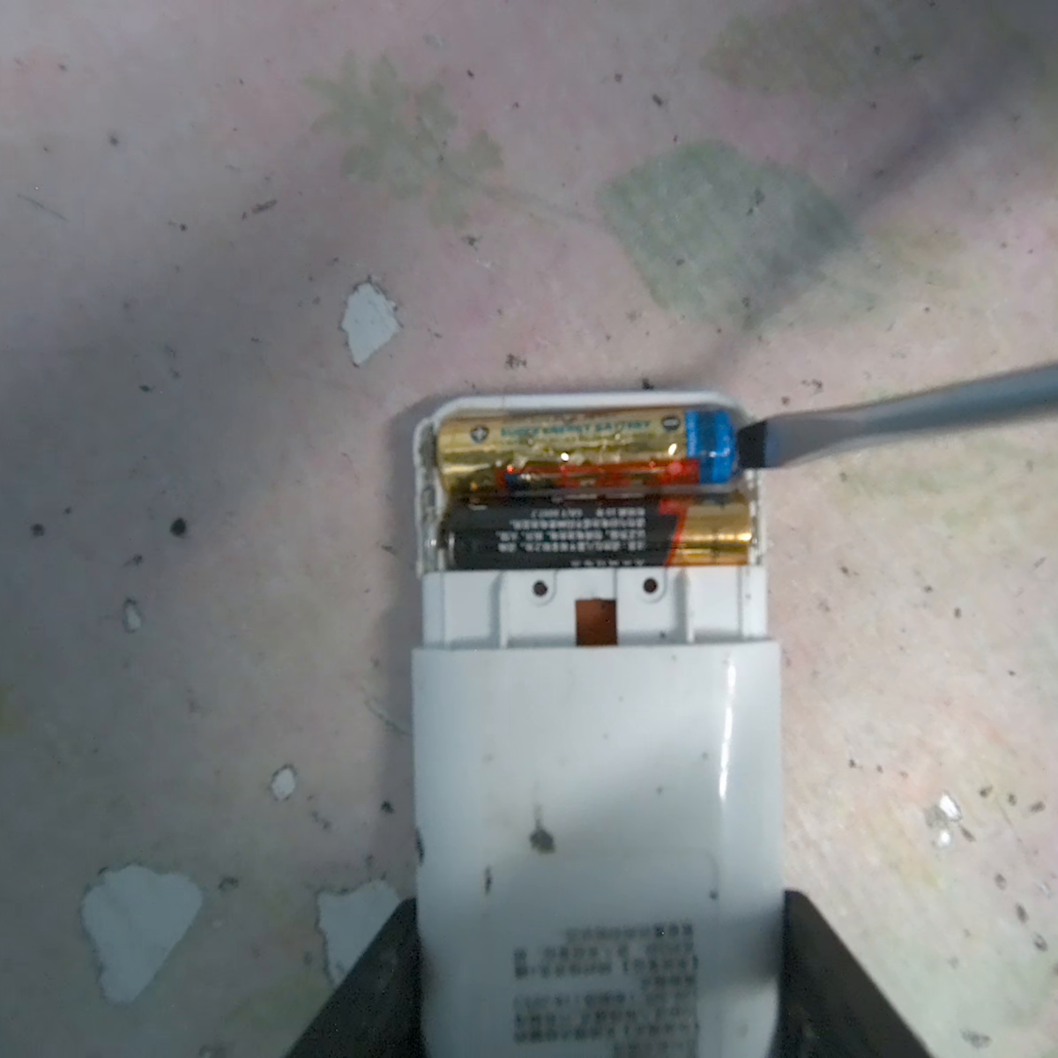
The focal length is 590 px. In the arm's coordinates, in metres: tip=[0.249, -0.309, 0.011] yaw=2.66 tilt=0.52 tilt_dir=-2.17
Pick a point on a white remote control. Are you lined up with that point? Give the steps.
White remote control: pixel (592, 778)
Going straight down, the gripper lands at: (593, 922)
Gap right in the picture: about -0.001 m
Gap up in the picture: about 0.024 m
Picture right, in the arm's axes = (cos(yaw), sin(yaw)) = (cos(2.66), sin(2.66)) = (-0.886, 0.463)
Picture up, in the arm's axes = (-sin(yaw), cos(yaw)) = (-0.463, -0.886)
Move = gap right * picture right + gap up * picture up = -0.001 * (-0.886, 0.463) + 0.024 * (-0.463, -0.886) = (-0.010, -0.022) m
Target = tip + move = (0.249, -0.309) + (-0.010, -0.022) = (0.239, -0.331) m
Length of the move = sqrt((-0.010)^2 + (-0.022)^2) = 0.024 m
Lined up (within 0.02 m)? 0.024 >= 0.02, so no
